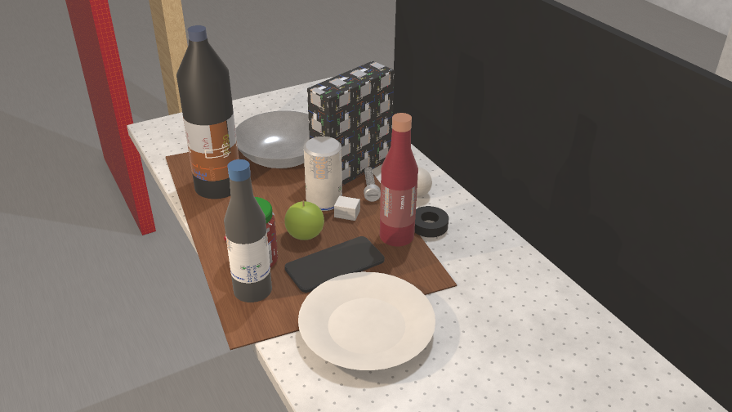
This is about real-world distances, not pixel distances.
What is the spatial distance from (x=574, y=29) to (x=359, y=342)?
2.175ft

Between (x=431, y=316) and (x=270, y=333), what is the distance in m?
0.237

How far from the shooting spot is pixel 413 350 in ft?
3.245

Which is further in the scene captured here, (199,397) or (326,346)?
(199,397)

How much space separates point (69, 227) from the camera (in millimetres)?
2573

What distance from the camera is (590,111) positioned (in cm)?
125.6

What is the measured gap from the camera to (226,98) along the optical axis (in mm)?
1214

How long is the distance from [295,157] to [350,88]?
0.584 feet

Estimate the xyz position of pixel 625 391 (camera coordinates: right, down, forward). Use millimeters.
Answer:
(351, 252, 958)

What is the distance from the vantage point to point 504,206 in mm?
1570

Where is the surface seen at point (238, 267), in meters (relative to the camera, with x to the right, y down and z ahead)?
(-0.188, 0.091, 1.048)

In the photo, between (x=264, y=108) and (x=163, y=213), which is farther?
(x=163, y=213)

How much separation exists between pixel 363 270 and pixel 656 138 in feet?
1.700

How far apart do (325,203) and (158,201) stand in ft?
5.299

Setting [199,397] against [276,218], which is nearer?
[276,218]

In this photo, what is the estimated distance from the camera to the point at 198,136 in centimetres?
123.2

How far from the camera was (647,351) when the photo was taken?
101.7cm

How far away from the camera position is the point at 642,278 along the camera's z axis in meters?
1.260

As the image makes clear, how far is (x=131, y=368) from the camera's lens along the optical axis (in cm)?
204.3

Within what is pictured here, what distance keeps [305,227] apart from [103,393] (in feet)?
3.690

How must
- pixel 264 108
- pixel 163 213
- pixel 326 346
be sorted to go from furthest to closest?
pixel 163 213 > pixel 264 108 > pixel 326 346

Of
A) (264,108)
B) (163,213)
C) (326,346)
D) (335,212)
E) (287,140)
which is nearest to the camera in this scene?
(326,346)

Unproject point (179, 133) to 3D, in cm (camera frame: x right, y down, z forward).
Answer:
(-39.7, -15.4, 150.5)
